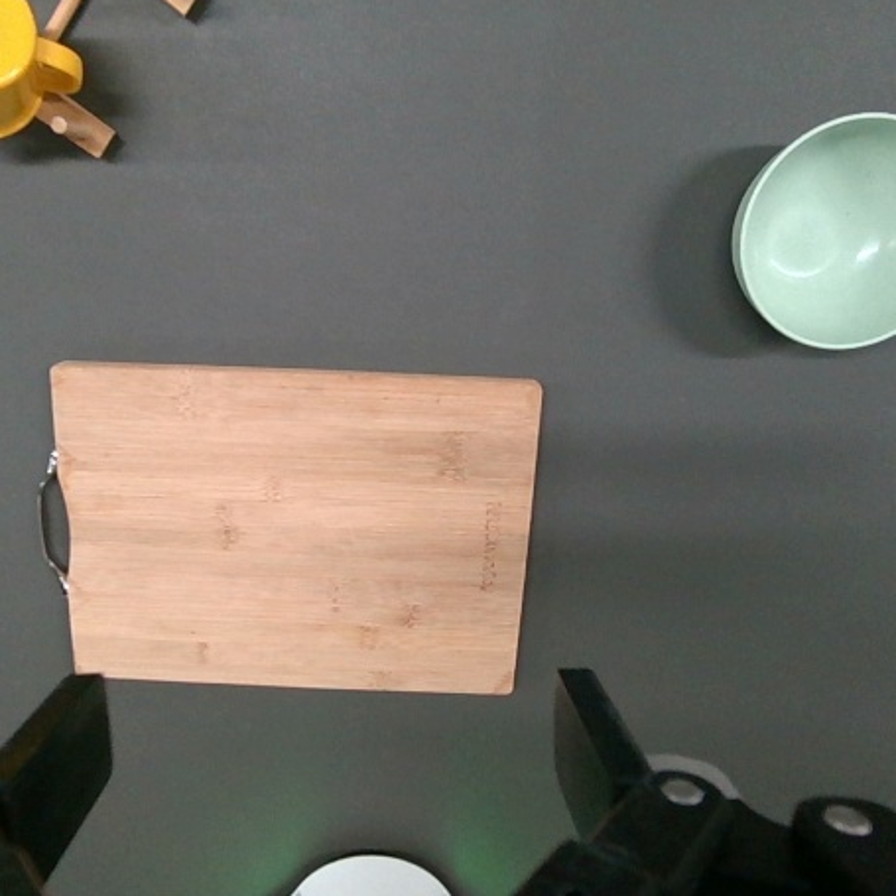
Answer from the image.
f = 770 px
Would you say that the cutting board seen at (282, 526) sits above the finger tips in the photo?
Yes.
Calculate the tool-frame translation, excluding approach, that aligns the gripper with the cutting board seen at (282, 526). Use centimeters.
In the gripper's own frame, pointing the fingers straight at the cutting board seen at (282, 526) calls for a shift of 6.0 centimeters left and 3.7 centimeters down.
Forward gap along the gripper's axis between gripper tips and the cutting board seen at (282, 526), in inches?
The forward offset of the cutting board seen at (282, 526) from the gripper's fingertips along the gripper's axis is 14.6 inches.
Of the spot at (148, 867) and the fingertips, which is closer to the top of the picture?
The fingertips are closer to the top edge than the spot at (148, 867).
